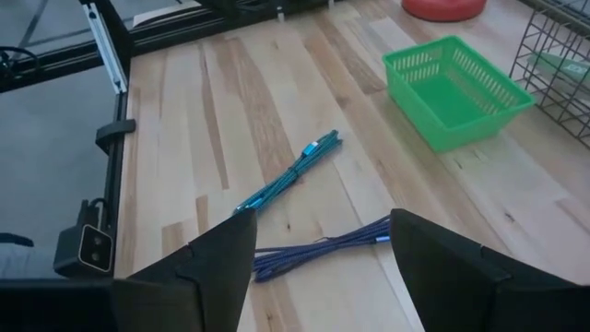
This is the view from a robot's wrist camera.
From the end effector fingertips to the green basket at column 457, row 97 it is 394 mm.
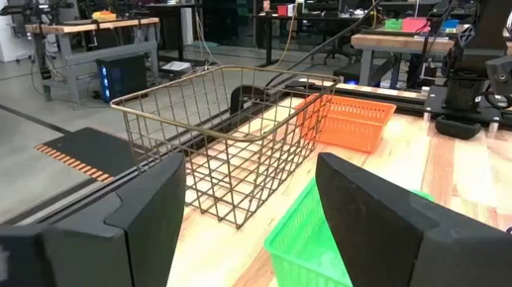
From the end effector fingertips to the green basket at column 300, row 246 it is 241 mm.
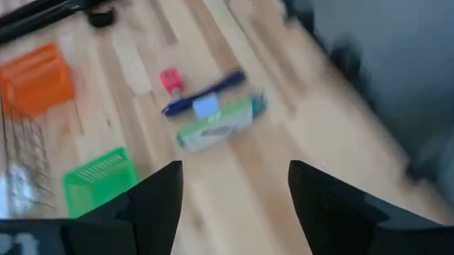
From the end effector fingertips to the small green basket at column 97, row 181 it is 409 mm.
